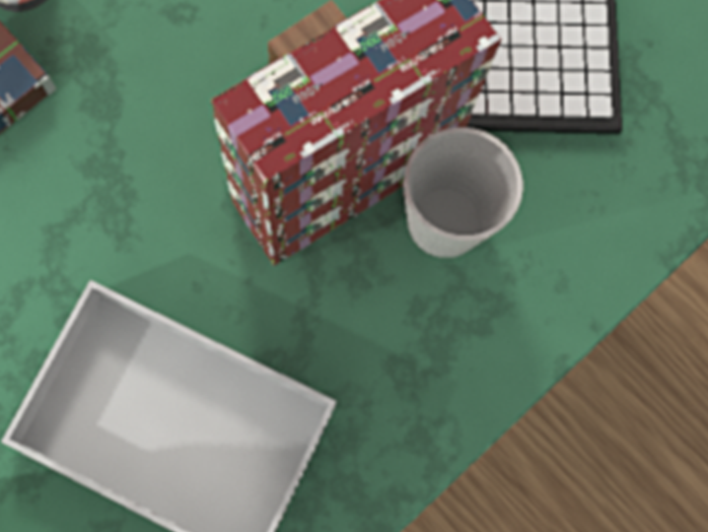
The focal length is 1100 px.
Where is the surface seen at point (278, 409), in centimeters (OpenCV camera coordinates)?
(-5.4, 10.2, 78.7)

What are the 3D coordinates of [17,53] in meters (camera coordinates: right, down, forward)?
(-0.255, -0.161, 0.814)

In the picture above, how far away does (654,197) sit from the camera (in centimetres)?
84.0

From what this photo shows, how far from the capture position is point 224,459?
0.777 meters

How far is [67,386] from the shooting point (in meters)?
0.783

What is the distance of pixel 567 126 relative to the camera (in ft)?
2.741

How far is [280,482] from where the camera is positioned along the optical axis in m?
0.775

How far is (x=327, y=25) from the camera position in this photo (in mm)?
798

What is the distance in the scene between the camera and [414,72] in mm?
633

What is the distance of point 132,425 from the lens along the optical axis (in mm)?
779

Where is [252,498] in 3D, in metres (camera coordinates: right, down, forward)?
(-0.071, 0.162, 0.772)

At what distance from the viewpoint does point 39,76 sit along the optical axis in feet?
2.660
